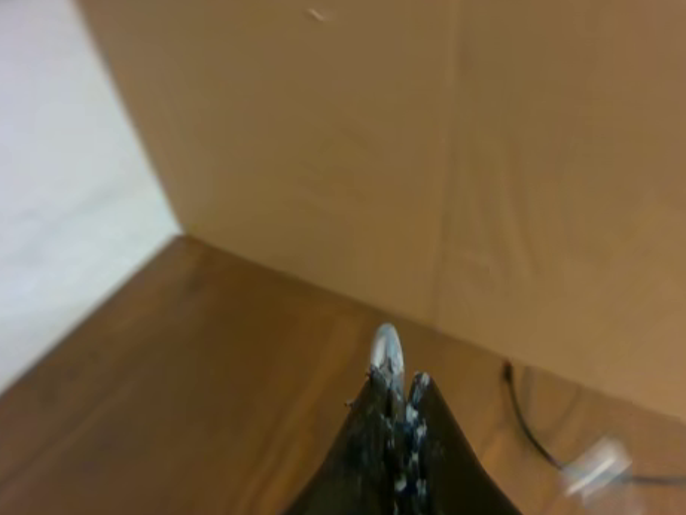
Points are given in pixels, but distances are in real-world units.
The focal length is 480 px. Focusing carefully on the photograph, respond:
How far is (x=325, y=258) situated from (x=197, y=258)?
221 millimetres

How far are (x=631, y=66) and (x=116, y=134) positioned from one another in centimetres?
56.7

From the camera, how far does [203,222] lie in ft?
2.306

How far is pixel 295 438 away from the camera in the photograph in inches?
20.60

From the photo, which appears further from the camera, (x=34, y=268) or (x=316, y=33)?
(x=34, y=268)

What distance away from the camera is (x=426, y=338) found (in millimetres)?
596

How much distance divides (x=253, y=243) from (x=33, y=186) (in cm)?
25.1

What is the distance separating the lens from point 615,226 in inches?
14.76

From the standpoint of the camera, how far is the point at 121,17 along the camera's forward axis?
50.2 cm

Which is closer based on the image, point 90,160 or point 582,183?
point 582,183

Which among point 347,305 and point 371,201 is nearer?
point 371,201

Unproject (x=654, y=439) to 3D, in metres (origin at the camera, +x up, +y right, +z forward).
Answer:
(-0.194, 0.330, 0.481)

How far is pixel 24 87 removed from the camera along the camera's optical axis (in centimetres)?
51.4

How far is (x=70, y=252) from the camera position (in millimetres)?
615

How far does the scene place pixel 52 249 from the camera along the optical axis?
594mm

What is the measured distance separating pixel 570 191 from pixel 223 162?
0.389 meters

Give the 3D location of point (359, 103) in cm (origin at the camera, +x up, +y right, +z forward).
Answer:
(13.5, 1.5, 42.2)

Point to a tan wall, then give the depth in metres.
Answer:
(514, 164), 0.385 metres
